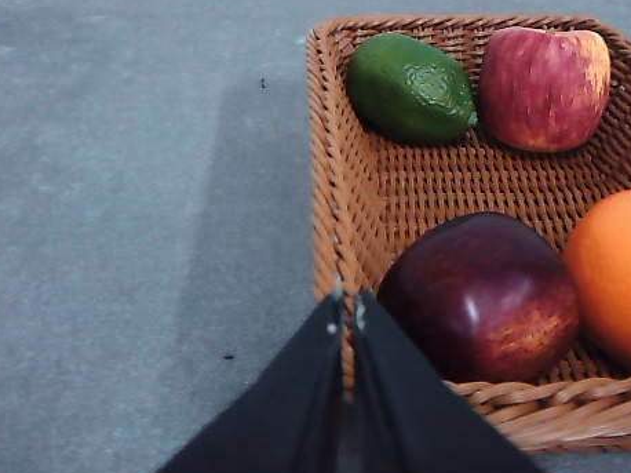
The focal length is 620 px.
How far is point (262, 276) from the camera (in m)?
0.298
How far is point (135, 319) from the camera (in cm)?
27.5
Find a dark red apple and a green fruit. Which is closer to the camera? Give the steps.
Dark red apple: at (482, 294), depth ≈ 19.8 cm
Green fruit: at (409, 86), depth ≈ 34.8 cm
Comparison: 19.8 < 34.8
Closer: dark red apple
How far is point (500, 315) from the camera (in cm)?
19.6
